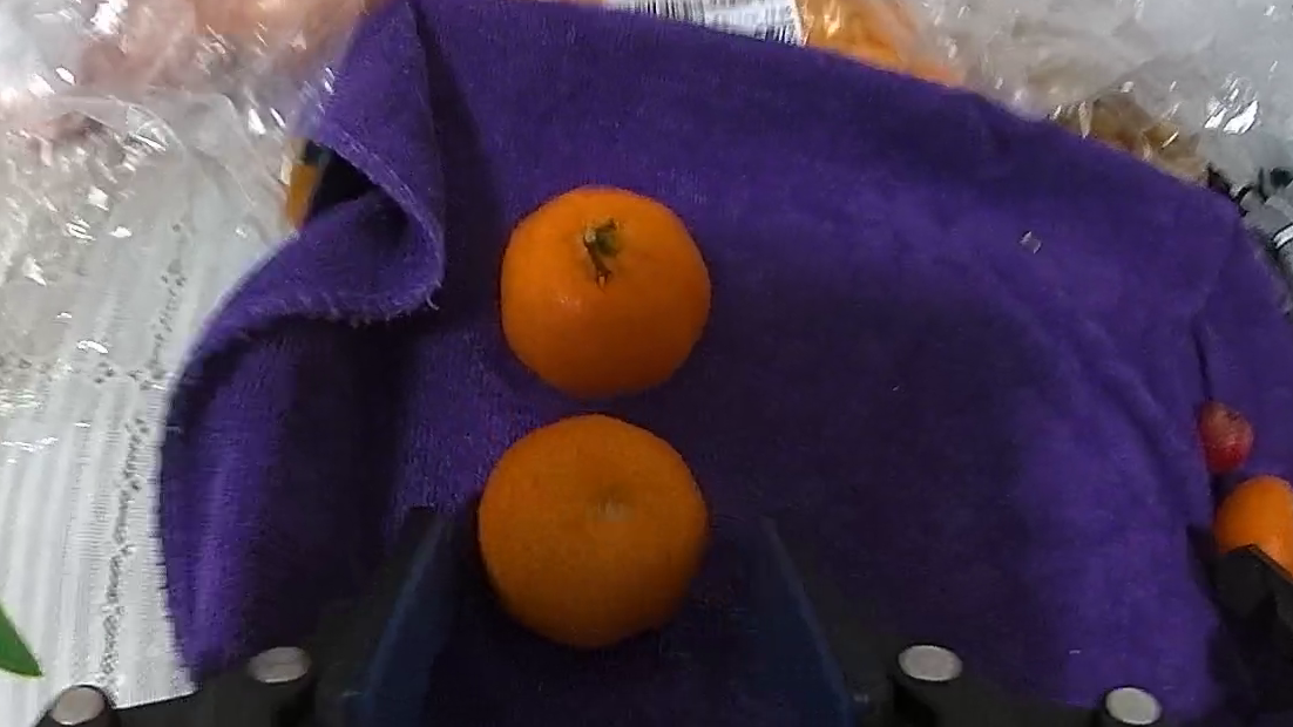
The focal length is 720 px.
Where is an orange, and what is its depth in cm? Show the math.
Location: (593, 514)
Edge pixels: (486, 570), (698, 490)
Apparent size = √((698 - 486)² + (570 - 490)²) = 227 px
Physical size ≈ 3.8 cm
Distance = focal length × physical size / apparent size = 720 × 3.8 / 227 = 12.1 cm
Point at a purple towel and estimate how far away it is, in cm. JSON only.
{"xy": [970, 334], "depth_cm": 18.2}
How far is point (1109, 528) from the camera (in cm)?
15.9
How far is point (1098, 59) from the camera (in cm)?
19.9
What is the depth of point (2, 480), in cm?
11.7
